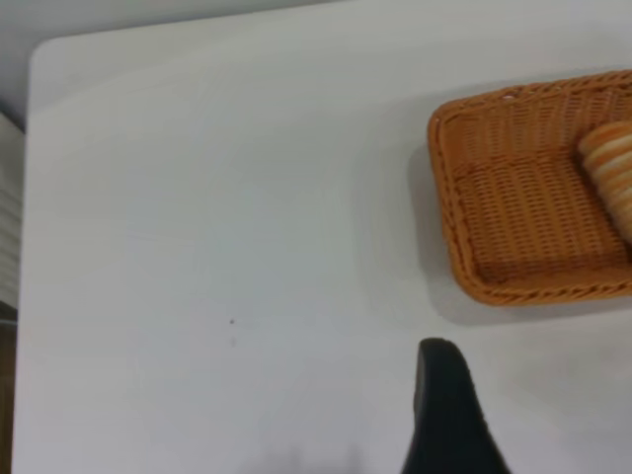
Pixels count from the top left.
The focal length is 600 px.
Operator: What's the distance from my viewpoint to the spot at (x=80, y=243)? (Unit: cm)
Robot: 62.6 centimetres
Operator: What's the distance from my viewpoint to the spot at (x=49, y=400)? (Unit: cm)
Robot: 57.6 centimetres
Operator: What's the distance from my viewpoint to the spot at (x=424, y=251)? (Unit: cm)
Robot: 61.3 centimetres
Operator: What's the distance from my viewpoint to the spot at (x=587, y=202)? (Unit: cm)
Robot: 61.1 centimetres
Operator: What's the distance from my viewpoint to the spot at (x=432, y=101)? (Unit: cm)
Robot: 66.7 centimetres
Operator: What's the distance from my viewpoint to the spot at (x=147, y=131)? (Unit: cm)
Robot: 66.5 centimetres
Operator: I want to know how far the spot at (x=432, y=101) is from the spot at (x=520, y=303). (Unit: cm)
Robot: 27.0 centimetres
